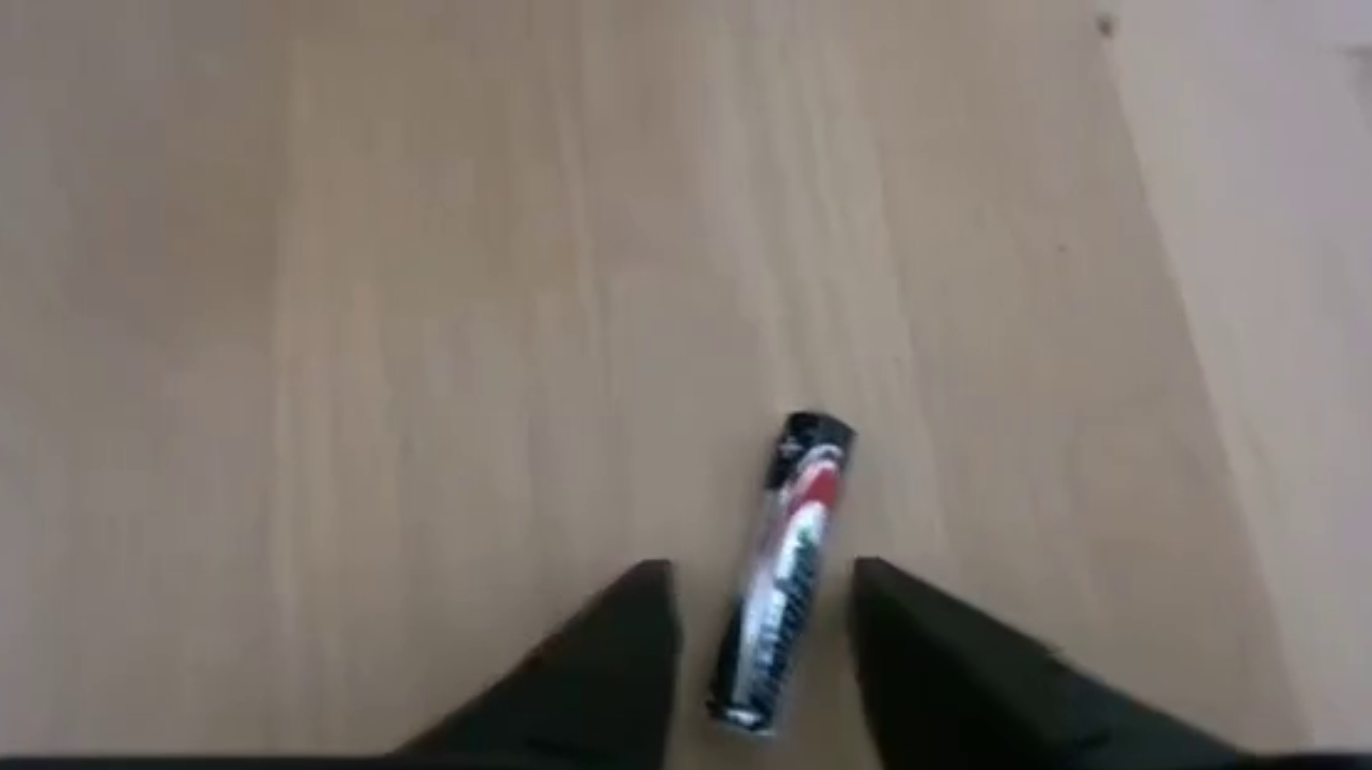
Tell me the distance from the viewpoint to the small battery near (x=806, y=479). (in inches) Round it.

Around 4 inches

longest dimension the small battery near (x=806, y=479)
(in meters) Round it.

Around 0.04 meters

